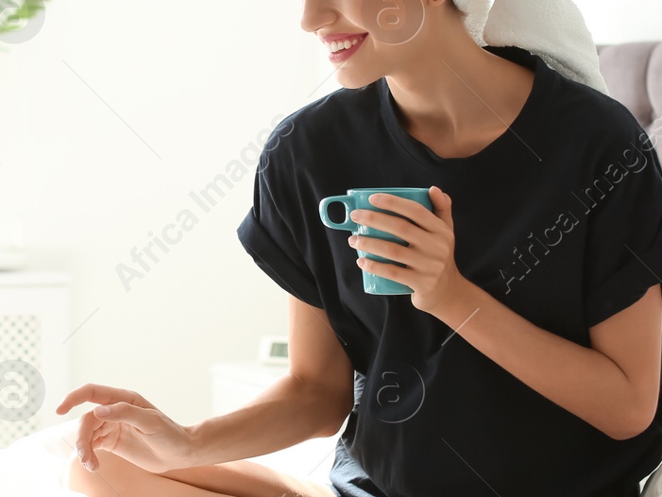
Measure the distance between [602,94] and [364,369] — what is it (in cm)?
45

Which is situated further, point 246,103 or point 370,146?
point 246,103

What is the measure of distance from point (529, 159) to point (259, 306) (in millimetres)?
2176

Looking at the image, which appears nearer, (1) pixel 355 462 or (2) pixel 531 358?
(2) pixel 531 358

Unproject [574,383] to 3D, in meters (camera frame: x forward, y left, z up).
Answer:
(1.37, -0.25, -0.14)

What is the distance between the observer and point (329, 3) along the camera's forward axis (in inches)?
54.2

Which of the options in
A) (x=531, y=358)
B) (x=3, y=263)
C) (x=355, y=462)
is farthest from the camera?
(x=3, y=263)

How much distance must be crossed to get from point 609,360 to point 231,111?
2.25 metres

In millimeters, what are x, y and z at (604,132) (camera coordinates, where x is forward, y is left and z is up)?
(1433, -298, 127)

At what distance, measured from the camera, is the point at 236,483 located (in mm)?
1592

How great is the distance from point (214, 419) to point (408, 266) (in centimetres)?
39

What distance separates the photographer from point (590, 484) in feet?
4.79

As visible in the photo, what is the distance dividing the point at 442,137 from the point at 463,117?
0.04 meters

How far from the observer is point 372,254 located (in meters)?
1.25

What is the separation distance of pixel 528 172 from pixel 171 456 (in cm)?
51

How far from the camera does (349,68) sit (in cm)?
139

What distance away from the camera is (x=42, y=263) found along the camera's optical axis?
330 cm

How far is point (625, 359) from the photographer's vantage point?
1397 mm

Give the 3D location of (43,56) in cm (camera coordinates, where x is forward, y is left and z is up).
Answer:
(327, 75, 50)

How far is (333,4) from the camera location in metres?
1.38

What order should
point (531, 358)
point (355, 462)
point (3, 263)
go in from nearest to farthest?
point (531, 358)
point (355, 462)
point (3, 263)

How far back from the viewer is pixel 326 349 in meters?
1.65

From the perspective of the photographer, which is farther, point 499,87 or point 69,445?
point 69,445
